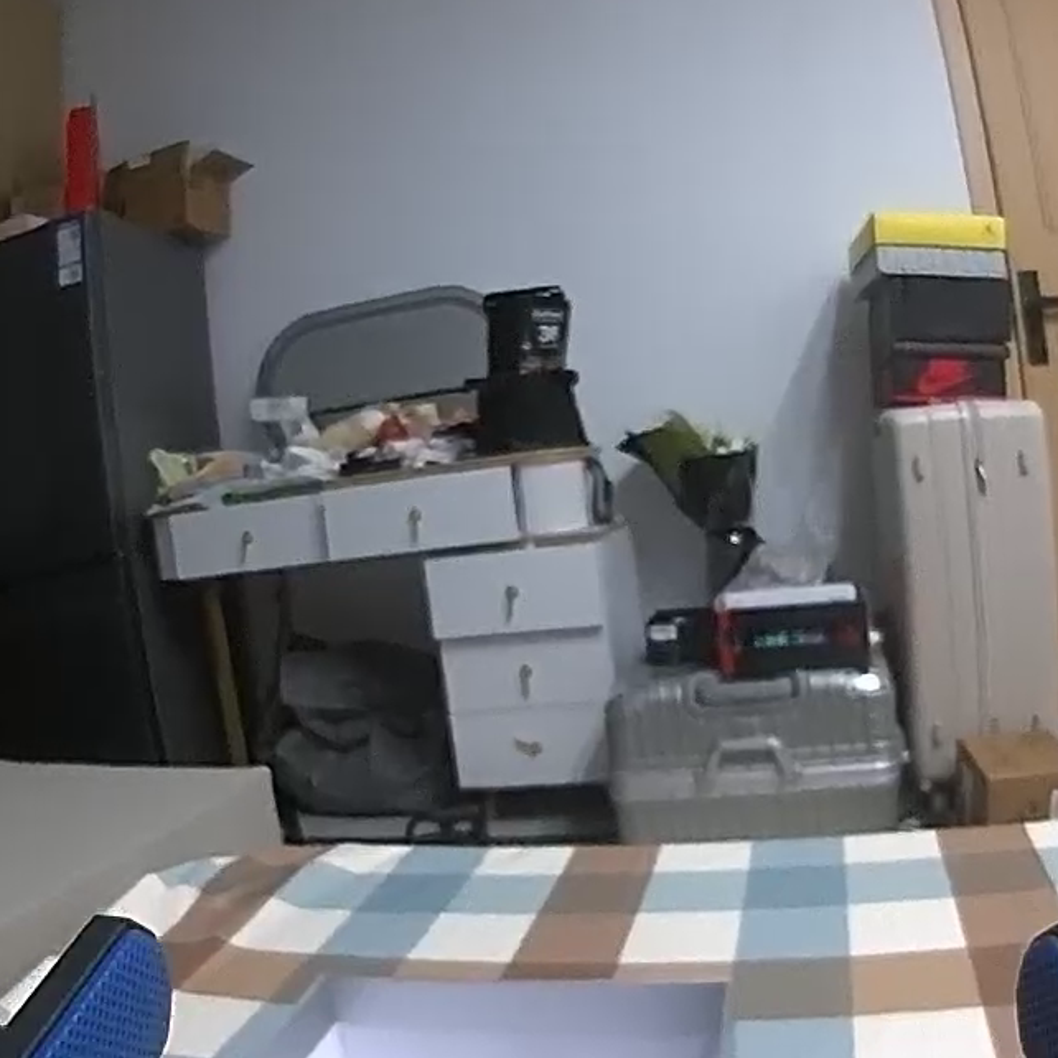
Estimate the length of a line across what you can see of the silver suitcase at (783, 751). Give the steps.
Physical size ≈ 46.8 cm
Edge pixels: (612, 759), (903, 746)
Apparent size = sqrt((903 - 612)^2 + (759 - 746)^2) = 291 px
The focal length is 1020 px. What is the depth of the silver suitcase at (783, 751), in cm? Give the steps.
Depth = focal length * physical size / apparent size = 1020 * 46.8 / 291 = 164.0 cm
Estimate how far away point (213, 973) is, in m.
0.557
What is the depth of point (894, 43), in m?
1.952
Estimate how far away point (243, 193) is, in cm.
229.2
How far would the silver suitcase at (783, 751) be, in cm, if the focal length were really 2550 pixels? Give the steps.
Depth = focal length * physical size / apparent size = 2550 * 46.8 / 291 = 410.1 cm
